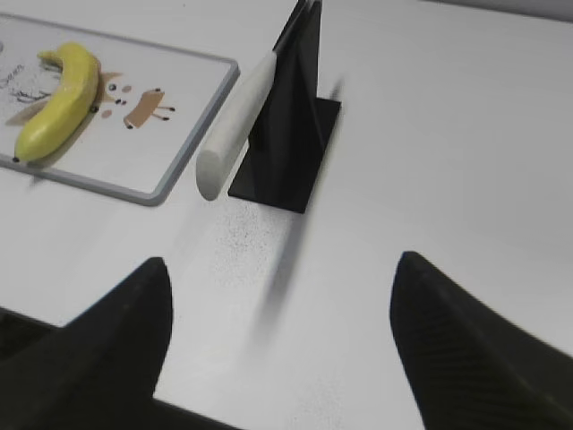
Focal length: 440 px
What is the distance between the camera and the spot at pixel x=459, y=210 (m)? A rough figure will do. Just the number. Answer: 0.41
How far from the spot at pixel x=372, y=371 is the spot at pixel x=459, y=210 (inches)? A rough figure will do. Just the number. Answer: 7
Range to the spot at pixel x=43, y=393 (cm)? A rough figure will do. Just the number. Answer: 6
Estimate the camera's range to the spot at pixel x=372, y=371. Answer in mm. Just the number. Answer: 329
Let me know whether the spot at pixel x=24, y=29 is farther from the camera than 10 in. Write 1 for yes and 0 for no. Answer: 1
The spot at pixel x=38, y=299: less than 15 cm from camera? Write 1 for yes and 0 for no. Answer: 0
